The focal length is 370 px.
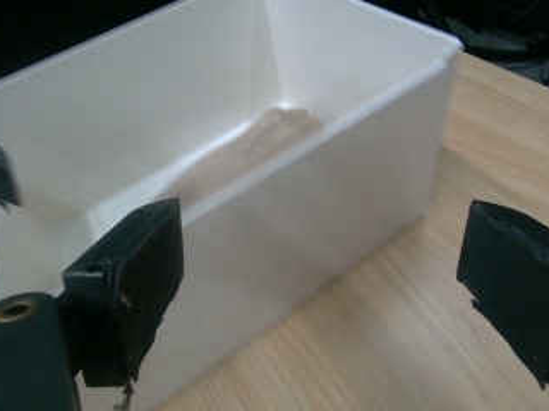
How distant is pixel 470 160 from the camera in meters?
0.327

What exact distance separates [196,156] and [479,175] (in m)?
0.268

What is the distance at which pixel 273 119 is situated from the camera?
39.1 cm

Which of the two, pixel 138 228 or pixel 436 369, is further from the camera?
pixel 436 369

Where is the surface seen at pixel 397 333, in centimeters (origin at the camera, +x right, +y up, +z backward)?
(8.3, -8.7, -25.0)

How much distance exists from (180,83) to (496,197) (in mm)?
287

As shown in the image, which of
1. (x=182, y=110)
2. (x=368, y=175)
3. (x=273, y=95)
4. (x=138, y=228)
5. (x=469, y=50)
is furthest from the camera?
(x=469, y=50)

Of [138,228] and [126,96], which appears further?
[126,96]

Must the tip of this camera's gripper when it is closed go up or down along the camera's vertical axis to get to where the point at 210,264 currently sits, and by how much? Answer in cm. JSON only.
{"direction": "down", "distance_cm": 2.3}

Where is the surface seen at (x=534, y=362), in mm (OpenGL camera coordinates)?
(50, -30, -70)

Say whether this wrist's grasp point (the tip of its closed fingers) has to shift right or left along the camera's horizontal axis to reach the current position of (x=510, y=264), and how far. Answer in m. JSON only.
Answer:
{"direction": "right", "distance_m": 0.037}

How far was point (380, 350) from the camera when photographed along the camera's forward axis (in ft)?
0.806

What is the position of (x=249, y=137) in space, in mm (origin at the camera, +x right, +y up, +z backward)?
(-25, 70, -385)

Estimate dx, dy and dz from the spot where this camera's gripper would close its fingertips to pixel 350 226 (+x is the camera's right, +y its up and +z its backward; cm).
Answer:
(3.8, -0.7, -12.9)

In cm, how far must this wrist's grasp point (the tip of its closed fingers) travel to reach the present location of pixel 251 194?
6.1

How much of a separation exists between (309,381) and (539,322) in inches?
7.84

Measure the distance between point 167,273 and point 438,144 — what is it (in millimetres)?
210

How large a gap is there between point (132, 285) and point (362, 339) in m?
0.216

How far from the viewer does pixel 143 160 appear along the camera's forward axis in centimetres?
36.1

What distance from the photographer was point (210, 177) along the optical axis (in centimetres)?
36.3

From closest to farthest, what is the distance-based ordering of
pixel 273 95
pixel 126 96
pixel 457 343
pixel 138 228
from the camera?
pixel 138 228, pixel 457 343, pixel 126 96, pixel 273 95

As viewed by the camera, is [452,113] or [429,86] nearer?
[429,86]

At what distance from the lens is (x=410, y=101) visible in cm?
19.1

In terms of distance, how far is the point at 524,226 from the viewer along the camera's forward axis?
76 millimetres

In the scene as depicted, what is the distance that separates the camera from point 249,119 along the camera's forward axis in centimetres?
40.1

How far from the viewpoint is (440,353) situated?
237 millimetres

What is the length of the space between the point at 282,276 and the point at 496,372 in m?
0.145
